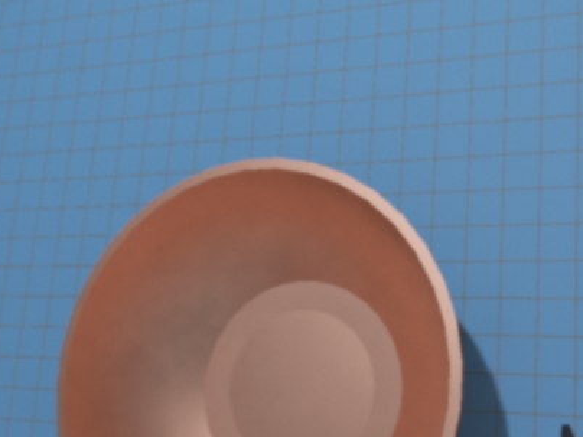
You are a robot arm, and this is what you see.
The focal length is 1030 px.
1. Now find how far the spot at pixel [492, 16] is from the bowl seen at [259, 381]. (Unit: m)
Straight line: 0.135 m.
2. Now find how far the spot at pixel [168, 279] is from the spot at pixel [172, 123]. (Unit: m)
Straight line: 0.066 m.
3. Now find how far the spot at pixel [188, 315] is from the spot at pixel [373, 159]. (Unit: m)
Straight line: 0.077 m.
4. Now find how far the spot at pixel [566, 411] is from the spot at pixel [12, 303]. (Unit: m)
Straight line: 0.201 m.
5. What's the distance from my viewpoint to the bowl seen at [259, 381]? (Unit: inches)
Roughly 12.6 in.
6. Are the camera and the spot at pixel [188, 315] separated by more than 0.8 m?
no
